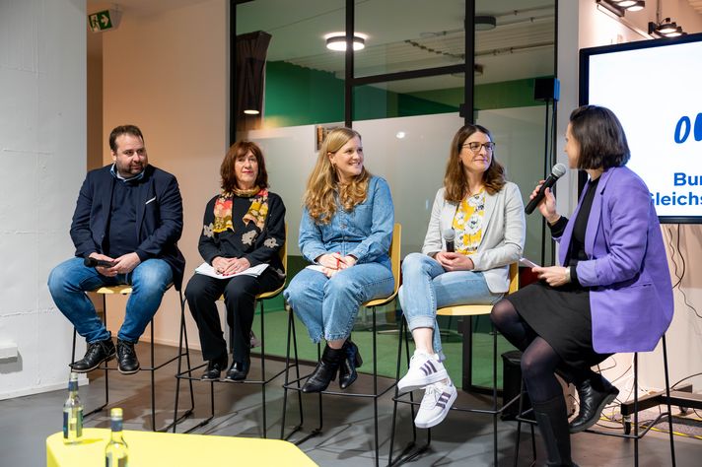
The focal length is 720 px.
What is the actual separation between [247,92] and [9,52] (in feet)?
6.09

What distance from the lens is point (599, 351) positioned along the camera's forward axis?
2.63 meters

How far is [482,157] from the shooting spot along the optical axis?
11.1 ft

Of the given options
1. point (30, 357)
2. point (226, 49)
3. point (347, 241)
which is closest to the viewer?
point (347, 241)

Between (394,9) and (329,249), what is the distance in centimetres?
210

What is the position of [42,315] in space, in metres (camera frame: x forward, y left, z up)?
(4.60, 1.96, -0.52)

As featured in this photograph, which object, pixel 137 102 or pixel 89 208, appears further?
pixel 137 102

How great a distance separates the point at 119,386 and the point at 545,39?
3460 millimetres

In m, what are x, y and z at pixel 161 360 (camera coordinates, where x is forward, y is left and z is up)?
(5.56, 1.46, -0.98)

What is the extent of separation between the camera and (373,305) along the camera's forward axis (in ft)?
11.0

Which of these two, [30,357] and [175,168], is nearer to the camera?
[30,357]

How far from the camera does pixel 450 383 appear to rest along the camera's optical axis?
2.98 meters

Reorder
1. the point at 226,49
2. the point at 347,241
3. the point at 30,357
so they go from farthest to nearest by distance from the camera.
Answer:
the point at 226,49 > the point at 30,357 > the point at 347,241

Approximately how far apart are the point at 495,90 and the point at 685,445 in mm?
2262

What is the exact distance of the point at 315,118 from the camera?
17.6 ft

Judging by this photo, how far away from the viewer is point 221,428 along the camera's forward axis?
149 inches

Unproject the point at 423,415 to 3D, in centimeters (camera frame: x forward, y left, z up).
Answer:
(289, -29, -73)

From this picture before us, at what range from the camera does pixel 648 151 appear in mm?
3717

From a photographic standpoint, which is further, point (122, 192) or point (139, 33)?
point (139, 33)

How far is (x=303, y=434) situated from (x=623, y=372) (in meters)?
1.99

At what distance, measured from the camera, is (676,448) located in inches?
135

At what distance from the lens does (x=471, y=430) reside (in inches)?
147

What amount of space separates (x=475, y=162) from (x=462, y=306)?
27.5 inches
